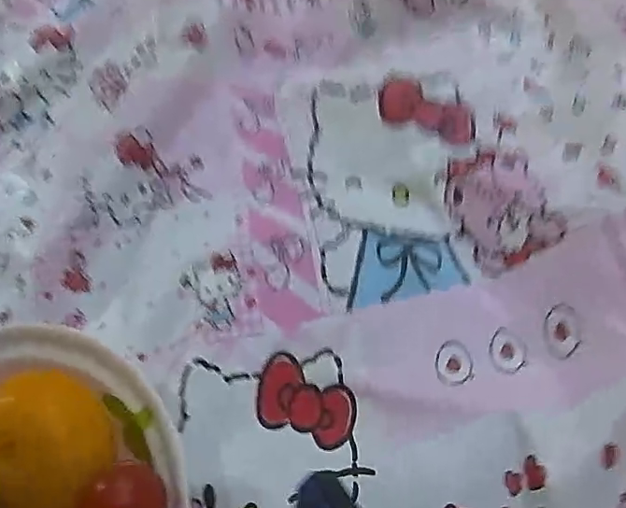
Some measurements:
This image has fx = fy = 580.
I need to know which of pixel 582,345 and pixel 189,360 is farther from the camera.
Options: pixel 582,345 | pixel 189,360
pixel 189,360
I need to know which of pixel 394,312 and pixel 613,357 is farther from the camera.
Options: pixel 613,357 | pixel 394,312
pixel 394,312
I need to know which of pixel 60,44 and pixel 584,359 is farther from the camera.
Options: pixel 60,44 | pixel 584,359
pixel 60,44
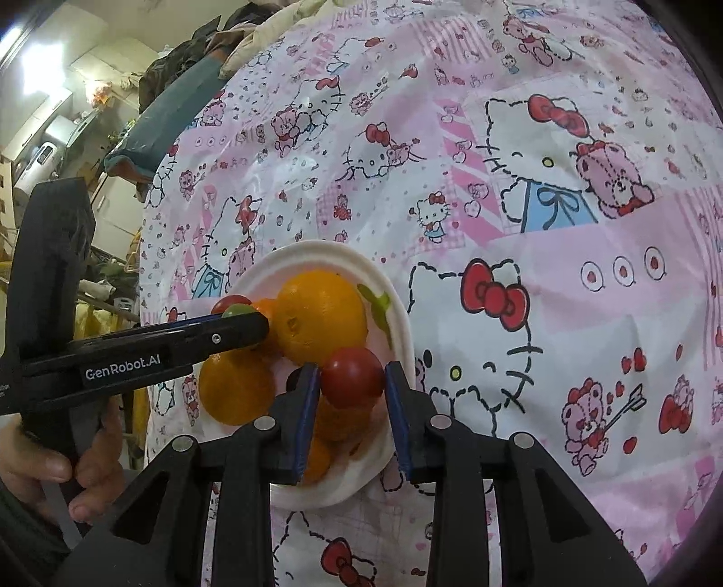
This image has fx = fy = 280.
I need to know which of pixel 450,221 and pixel 155,273 is farther from the camera.
Options: pixel 450,221 | pixel 155,273
pixel 155,273
I need to know which of pixel 359,517 and pixel 241,280 is farther from the camera.
Options: pixel 359,517 | pixel 241,280
pixel 241,280
